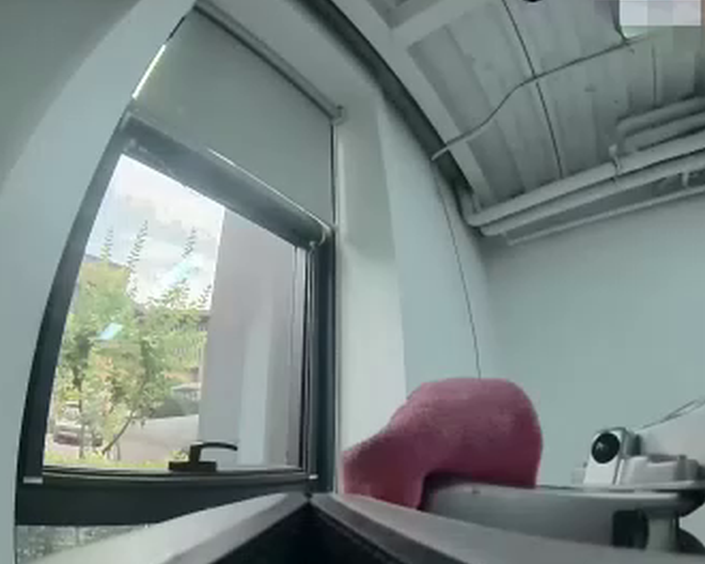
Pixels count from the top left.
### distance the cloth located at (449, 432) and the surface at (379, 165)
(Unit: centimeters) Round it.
117cm

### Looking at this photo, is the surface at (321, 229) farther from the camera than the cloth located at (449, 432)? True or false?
true

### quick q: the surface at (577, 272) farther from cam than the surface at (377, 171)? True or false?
true

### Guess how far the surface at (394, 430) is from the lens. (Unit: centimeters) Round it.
10cm

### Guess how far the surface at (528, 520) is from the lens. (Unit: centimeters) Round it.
8cm

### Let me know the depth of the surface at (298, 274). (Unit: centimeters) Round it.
110cm

